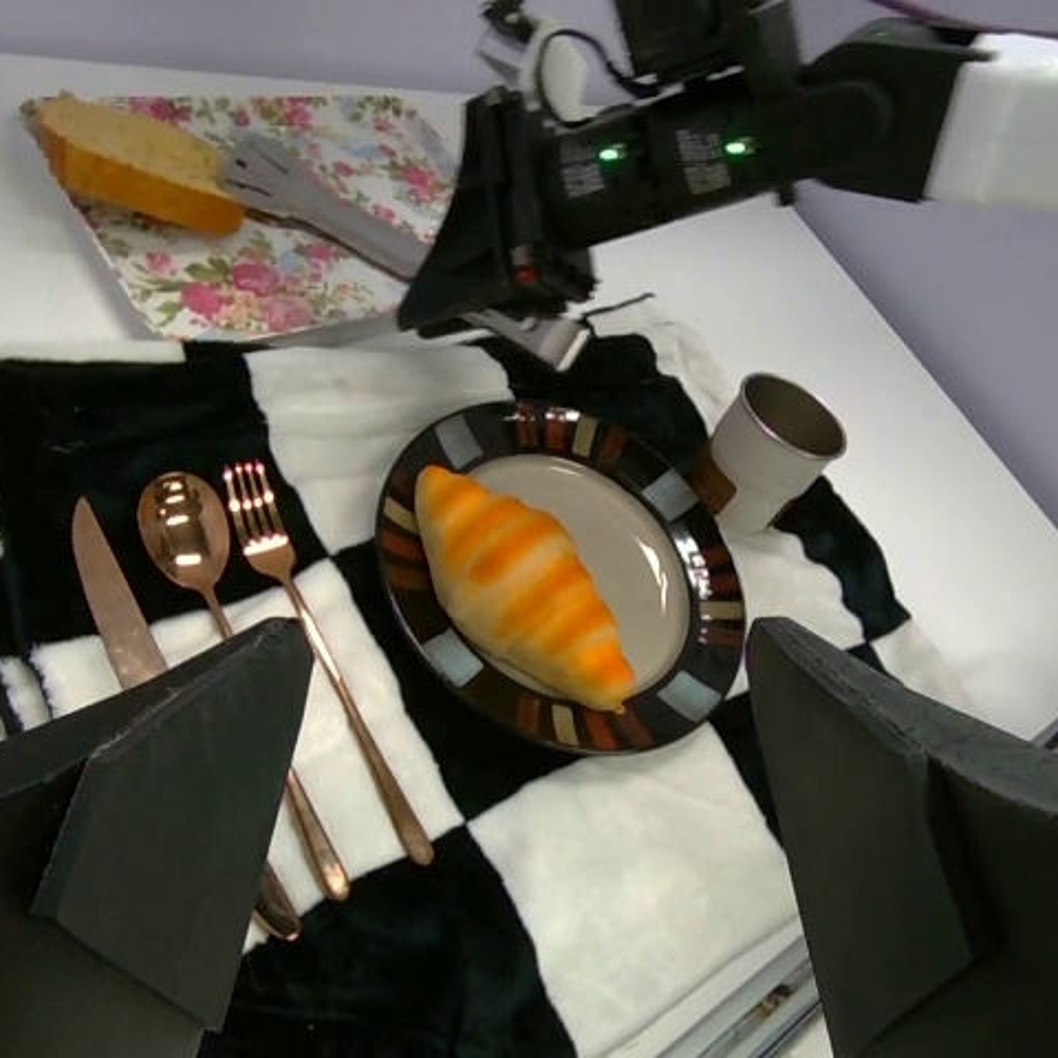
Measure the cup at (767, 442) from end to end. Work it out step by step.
Physical size ≈ 10.0 cm
Edge pixels: (706, 504), (813, 397)
Apparent size = √((813 − 706)² + (504 − 397)²) = 151 px
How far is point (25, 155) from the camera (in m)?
0.513
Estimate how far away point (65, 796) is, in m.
0.077
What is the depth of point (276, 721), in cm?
13.2
